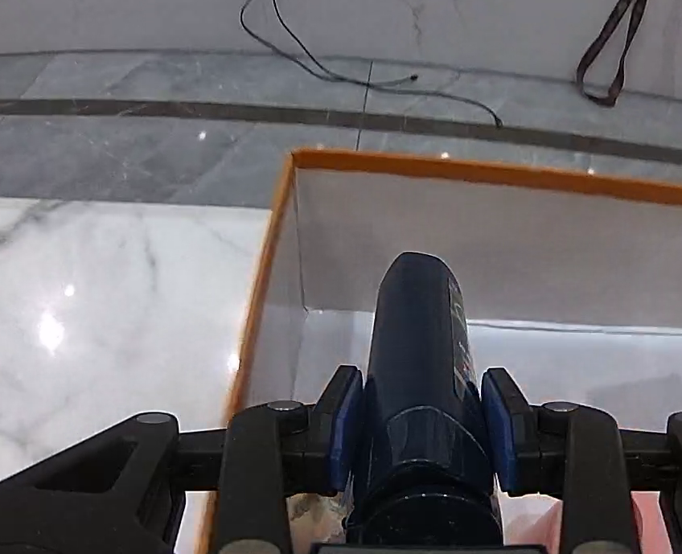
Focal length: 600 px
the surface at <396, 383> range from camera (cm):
12.9
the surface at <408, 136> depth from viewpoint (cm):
107.2
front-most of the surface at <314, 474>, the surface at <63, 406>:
surface at <314, 474>
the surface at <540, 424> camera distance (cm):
10.5
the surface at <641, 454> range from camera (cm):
8.7
